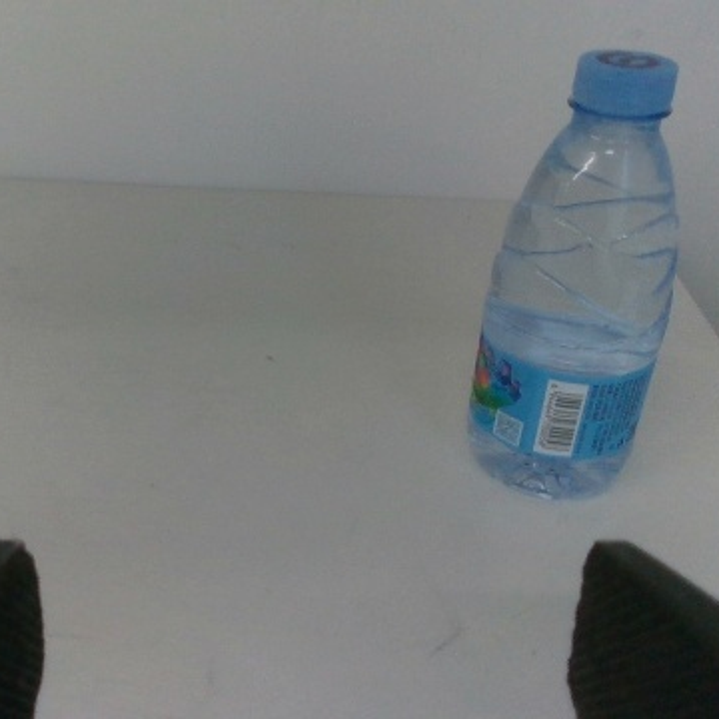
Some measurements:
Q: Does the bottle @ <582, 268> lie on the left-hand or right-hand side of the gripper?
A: right
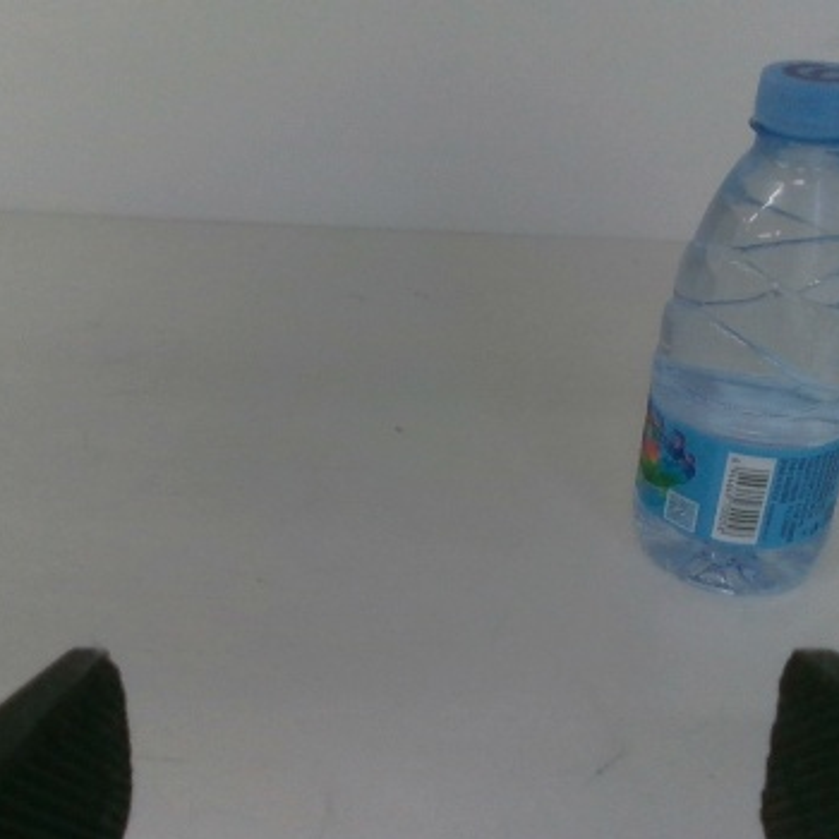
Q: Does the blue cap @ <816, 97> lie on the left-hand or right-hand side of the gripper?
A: right
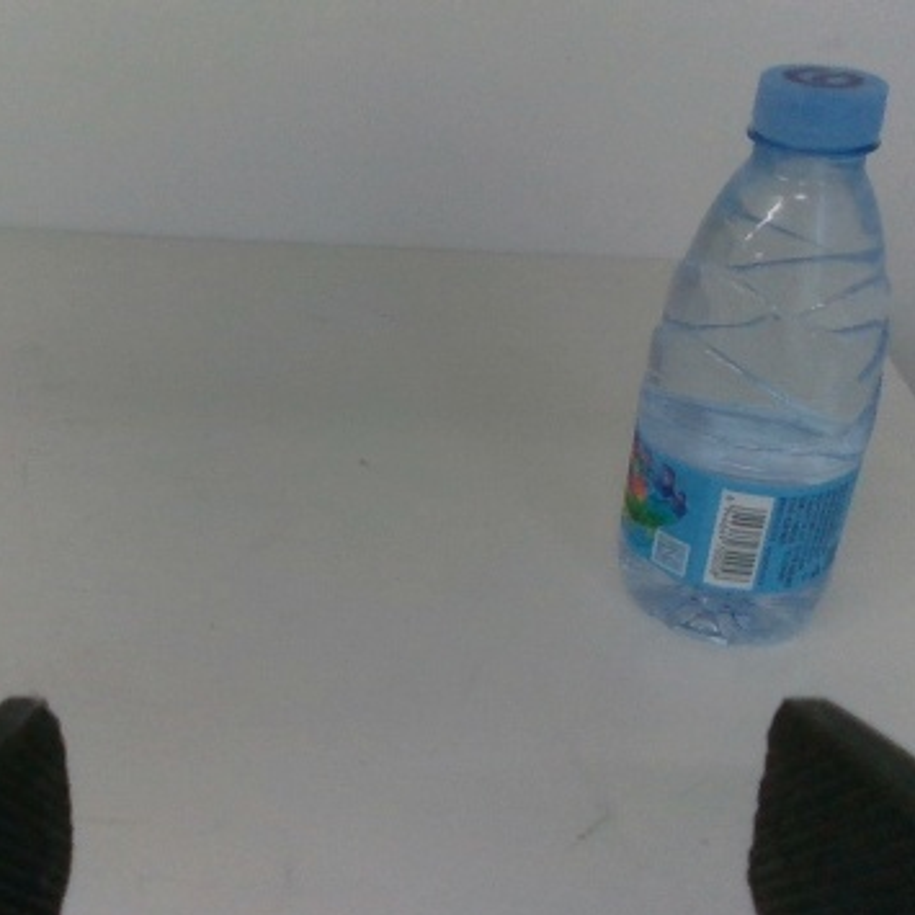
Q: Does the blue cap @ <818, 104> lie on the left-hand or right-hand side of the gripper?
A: right
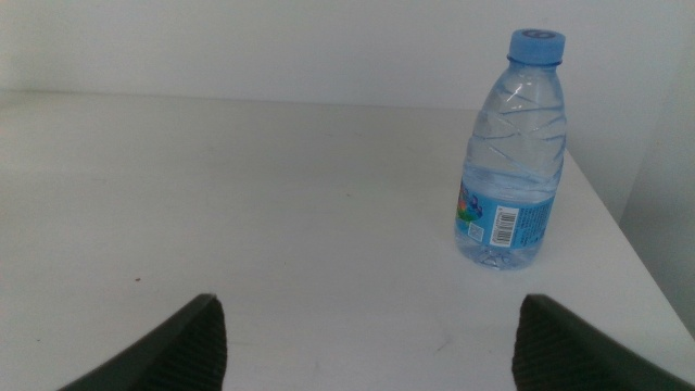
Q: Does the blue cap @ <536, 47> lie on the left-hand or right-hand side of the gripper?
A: right
